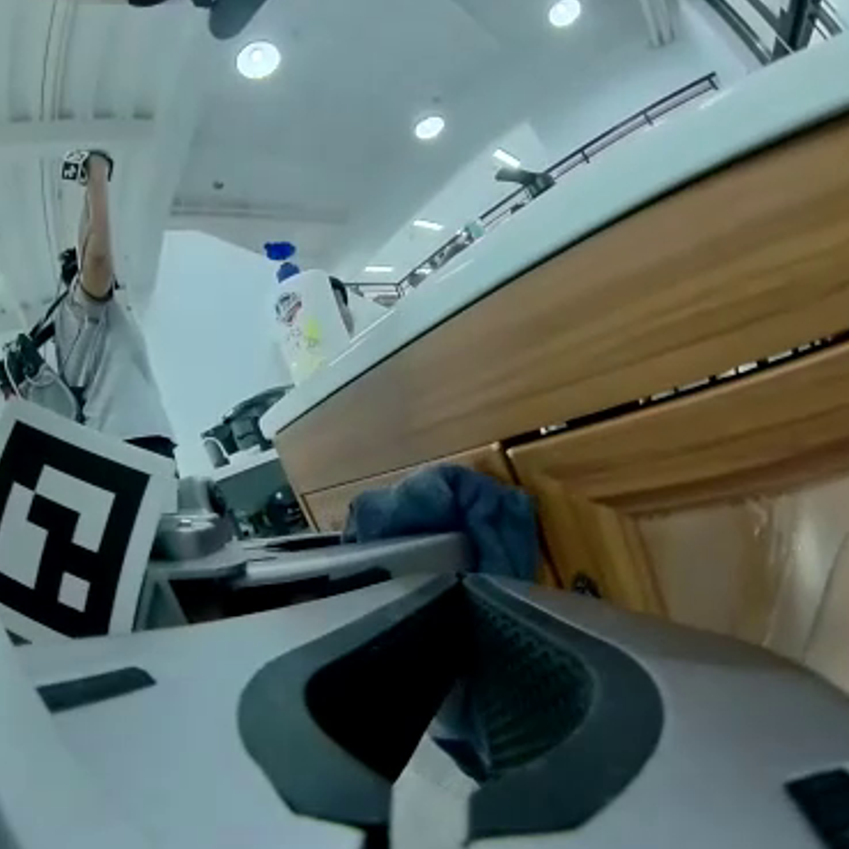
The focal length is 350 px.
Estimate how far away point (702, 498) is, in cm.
13.4
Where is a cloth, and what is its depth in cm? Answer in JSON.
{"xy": [440, 507], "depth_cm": 15.6}
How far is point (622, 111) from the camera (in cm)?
404.5
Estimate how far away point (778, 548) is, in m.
0.121
